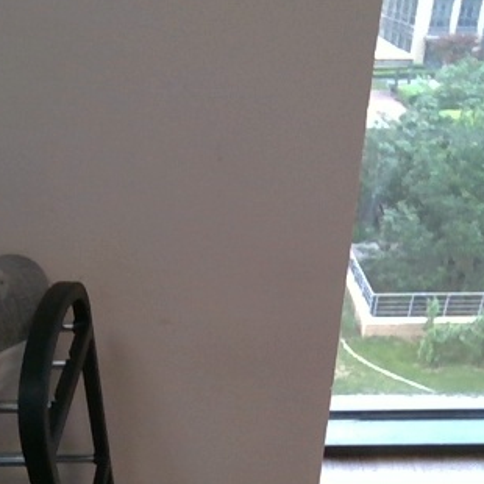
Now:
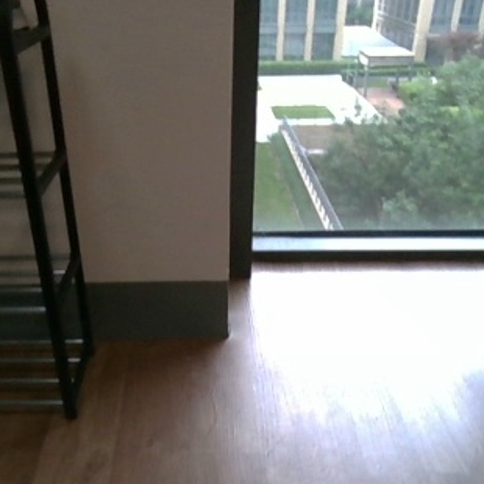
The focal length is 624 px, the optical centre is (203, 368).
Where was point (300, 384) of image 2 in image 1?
hidden
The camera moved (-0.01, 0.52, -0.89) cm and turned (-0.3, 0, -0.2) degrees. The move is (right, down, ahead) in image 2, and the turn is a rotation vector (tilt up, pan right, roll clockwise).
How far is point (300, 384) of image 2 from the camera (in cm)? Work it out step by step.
In image 1: hidden, so can't triangulate
Estimated depth ≈ 99.8 cm
